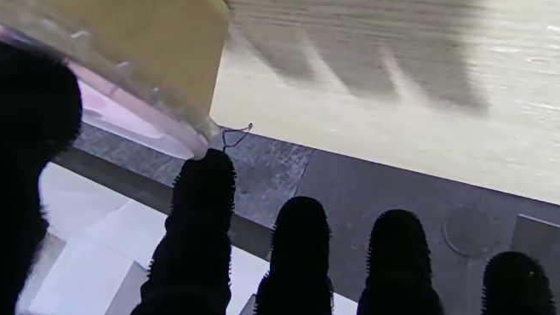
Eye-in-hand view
If I'm looking through this camera, how far away is the spot at pixel (466,225)?
1. 0.123 meters
2. 0.345 meters
3. 0.174 meters
4. 0.245 meters
2.
Find the depth of the spot at pixel (314,171).
1. 0.392 meters
2. 0.271 meters
1.
Could you work out the distance between the spot at pixel (536,295) and the spot at pixel (466,225)?
1. 0.542 meters
2. 0.361 meters
3. 0.240 meters
4. 0.814 meters
3.
Looking at this photo, would you say the spot at pixel (442,235) is nearer to the camera than the spot at pixel (88,231)?
1. Yes
2. No
1.
Could you tell me how far apart the spot at pixel (88,231) and the spot at pixel (442,235) really are?
1. 0.479 meters
2. 0.208 meters
3. 0.137 meters
4. 0.316 meters
4.
I'm wondering how far the spot at pixel (58,191) is from the spot at pixel (314,171).
1. 0.185 meters
2. 0.411 meters
3. 0.612 meters
4. 0.276 meters
4.
Tell me the distance from the viewpoint to the spot at pixel (52,194).
1. 0.292 meters
2. 0.480 meters
3. 0.177 meters
4. 0.789 meters
2.
